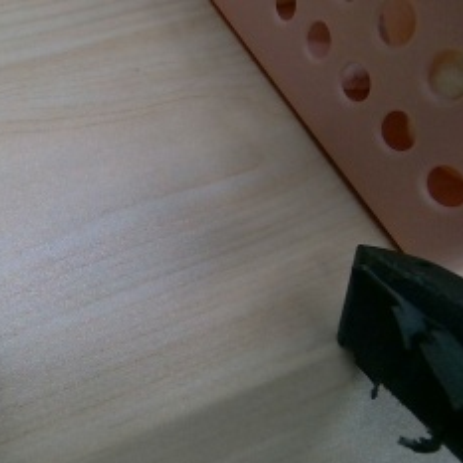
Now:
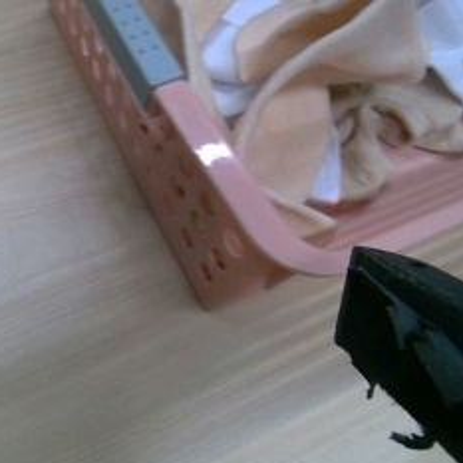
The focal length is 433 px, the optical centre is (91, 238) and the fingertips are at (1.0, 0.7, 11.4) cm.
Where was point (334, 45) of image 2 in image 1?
out of view
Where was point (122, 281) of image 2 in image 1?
[259, 222]
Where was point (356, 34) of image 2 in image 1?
out of view
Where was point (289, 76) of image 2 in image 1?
out of view
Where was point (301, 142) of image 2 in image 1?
out of view
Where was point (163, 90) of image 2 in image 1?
out of view
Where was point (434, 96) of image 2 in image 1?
out of view
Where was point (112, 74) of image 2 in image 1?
out of view
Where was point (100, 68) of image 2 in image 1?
out of view
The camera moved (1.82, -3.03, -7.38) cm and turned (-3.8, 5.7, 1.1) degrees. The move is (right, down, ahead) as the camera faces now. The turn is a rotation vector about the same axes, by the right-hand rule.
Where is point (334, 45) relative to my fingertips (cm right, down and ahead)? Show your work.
In image 1: out of view, so can't triangulate
Depth ~ 16.4 cm
Right of the camera = (x - centre x) * depth / focal length = (334 - 91) * 16.4 / 433 = 9.2 cm
Down from the camera = (y - centre y) * depth / focal length = (45 - 238) * 16.4 / 433 = -7.3 cm
Offset = (right, down, depth) - fingertips = (9.2, -7.3, 16.4) - (1.0, 0.7, 11.4) = (8.2, -8.0, 5.0) cm
Between the fingers? no
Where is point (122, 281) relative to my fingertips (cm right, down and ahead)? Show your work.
In image 1: (259, 222)
Lens distortion: small
Corrected for the turn = (259, 222) rotated by (3.8, -5.7, -1.1) degrees = (211, 191)
Disparity in y = 191 - 281 = -90 px
Pixels from centre = 191 - 238 = -47 px
Depth = (focal length * move down - pixels from centre * move ahead) / disparity = (433 * (-3.03) - (-47) * (-7.38)) / (-90) = (-1311.99 - 346.86) / (-90) = -1658.85 / (-90) = 18.4 cm
Right of the camera = (x - centre x) * depth / focal length = (122 - 91) * 18.4 / 433 = 1.3 cm
Down from the camera = (y - centre y) * depth / focal length = (281 - 238) * 18.4 / 433 = 1.8 cm
Offset = (right, down, depth) - fingertips = (1.3, 1.8, 18.4) - (1.0, 0.7, 11.4) = (0.3, 1.1, 7.0) cm
Between the fingers? no
